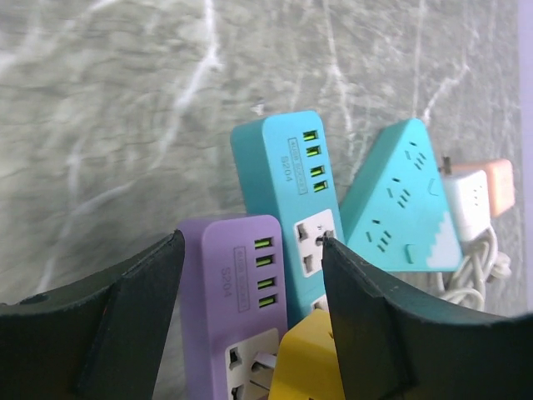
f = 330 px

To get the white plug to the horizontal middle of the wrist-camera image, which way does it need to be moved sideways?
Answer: left
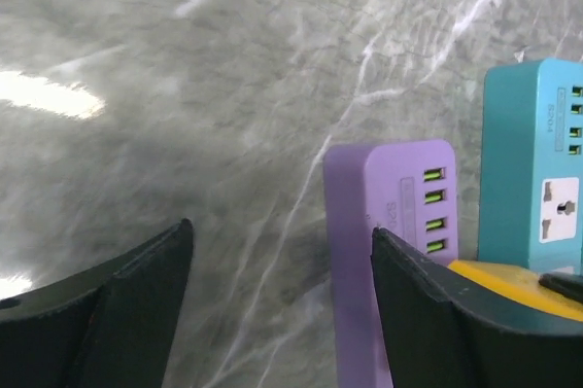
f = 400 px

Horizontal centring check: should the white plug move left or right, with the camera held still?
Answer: left
